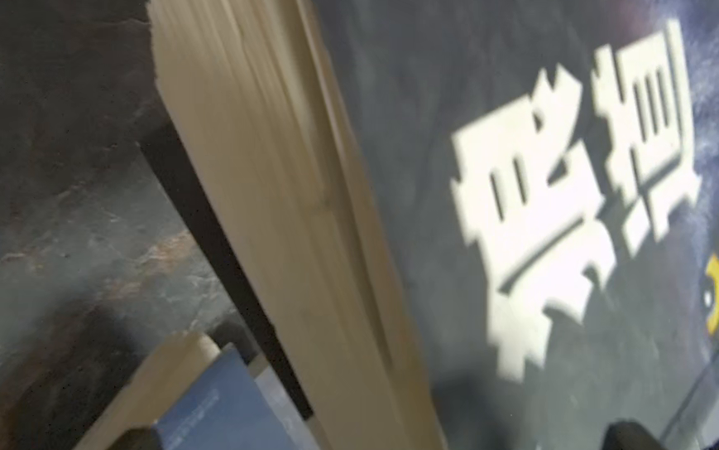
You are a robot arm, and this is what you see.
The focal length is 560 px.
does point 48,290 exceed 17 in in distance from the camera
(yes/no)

no

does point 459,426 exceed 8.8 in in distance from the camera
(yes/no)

no

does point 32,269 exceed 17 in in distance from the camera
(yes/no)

no

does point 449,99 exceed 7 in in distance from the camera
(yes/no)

no

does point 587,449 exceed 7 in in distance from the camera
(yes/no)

no

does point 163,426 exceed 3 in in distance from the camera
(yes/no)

yes

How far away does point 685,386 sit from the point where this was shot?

About 6.0 in from the camera.

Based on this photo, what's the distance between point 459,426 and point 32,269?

Somewhere around 5.9 in.

